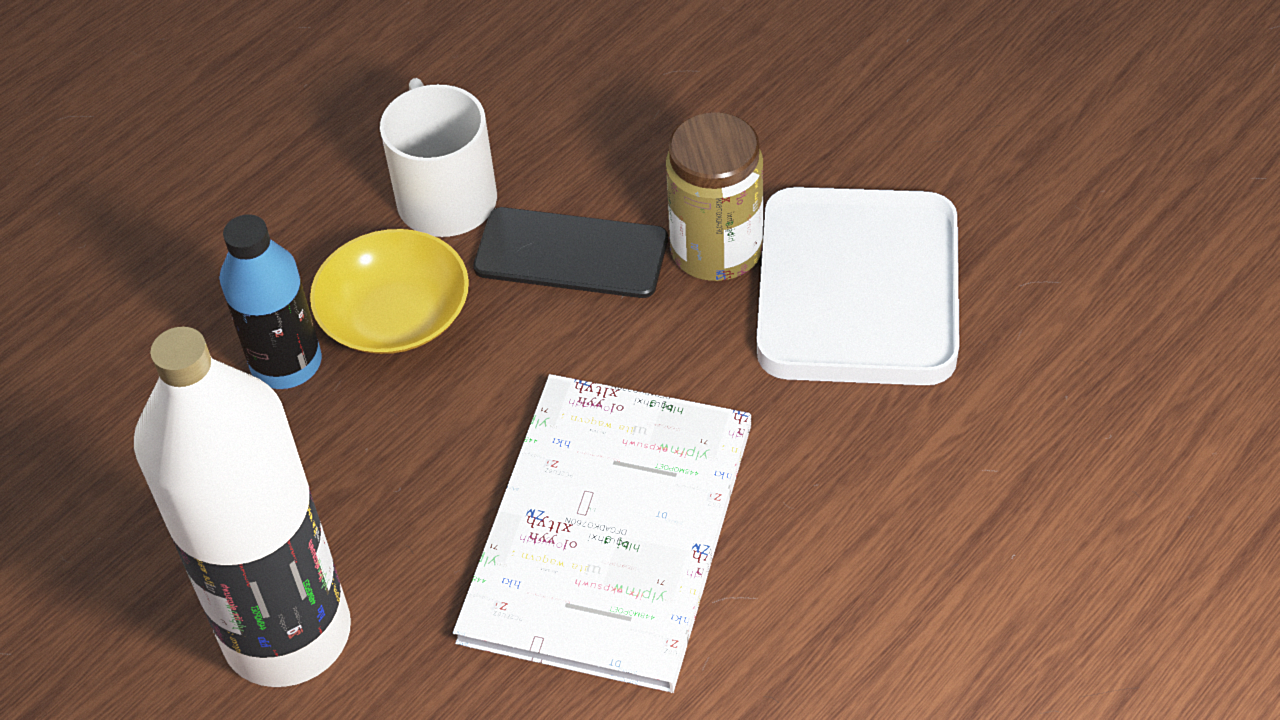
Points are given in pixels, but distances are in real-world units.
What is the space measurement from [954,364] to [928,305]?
0.202 feet

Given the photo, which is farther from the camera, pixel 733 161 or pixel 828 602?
pixel 733 161

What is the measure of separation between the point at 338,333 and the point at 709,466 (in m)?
0.300

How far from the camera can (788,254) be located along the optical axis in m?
1.496

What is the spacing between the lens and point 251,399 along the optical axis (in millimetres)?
1116

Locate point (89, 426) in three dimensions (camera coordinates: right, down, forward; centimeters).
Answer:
(-40.3, 4.9, 143.2)

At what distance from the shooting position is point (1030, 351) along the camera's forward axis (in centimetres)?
143.4

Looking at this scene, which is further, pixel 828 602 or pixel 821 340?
pixel 821 340

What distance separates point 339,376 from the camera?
144.9 centimetres

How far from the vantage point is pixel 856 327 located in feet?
4.760

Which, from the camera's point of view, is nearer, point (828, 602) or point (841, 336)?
point (828, 602)

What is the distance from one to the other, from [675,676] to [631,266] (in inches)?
13.85

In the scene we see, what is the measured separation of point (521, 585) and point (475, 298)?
267mm

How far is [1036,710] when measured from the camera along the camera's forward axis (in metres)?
1.260

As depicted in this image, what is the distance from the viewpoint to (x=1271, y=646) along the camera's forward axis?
1.279 metres

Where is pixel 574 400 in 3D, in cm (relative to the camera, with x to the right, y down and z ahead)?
(-4.7, 2.9, 140.7)

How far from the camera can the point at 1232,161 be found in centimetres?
153.7

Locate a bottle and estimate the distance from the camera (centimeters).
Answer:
(268,305), 136.9 centimeters
